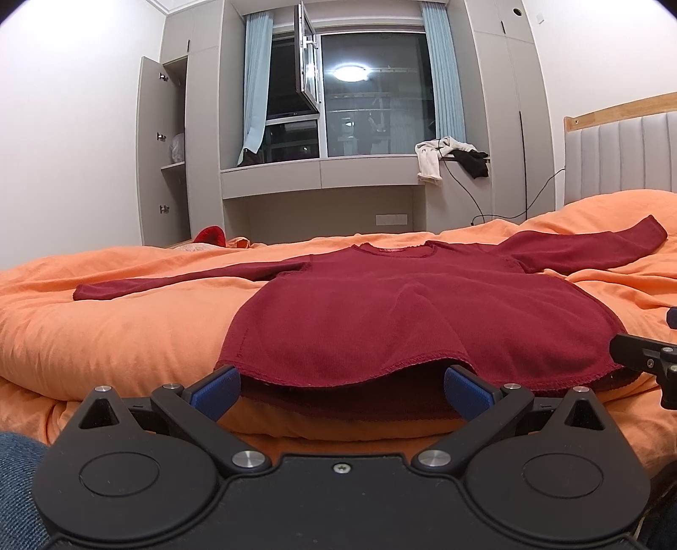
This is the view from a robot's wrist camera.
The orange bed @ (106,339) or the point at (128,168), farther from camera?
point at (128,168)
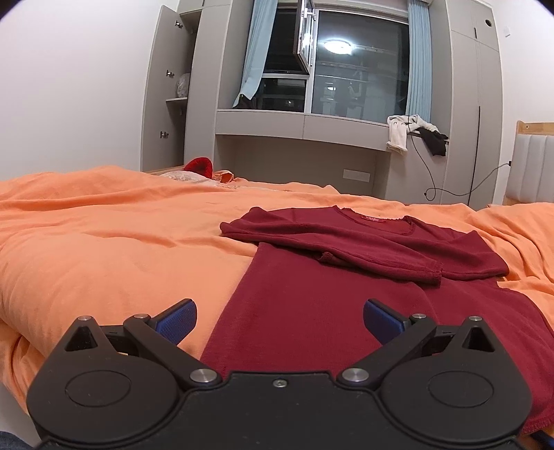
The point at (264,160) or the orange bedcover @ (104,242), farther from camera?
point at (264,160)
